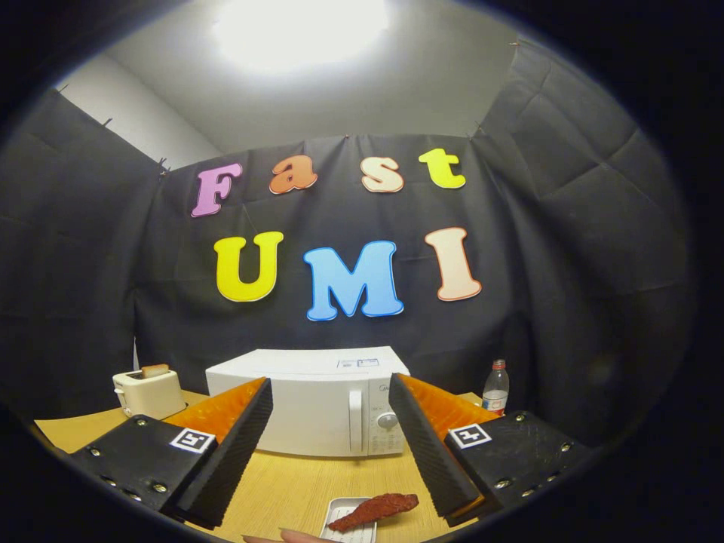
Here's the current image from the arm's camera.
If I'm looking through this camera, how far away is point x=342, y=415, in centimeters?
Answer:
36.1 centimeters
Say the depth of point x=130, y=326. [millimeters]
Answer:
710 millimeters
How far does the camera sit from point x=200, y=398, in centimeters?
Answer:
65.0 centimeters
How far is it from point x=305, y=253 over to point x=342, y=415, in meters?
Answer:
0.691 meters
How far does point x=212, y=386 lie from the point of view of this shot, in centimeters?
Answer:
36.2 centimeters
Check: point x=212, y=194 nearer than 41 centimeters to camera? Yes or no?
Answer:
No
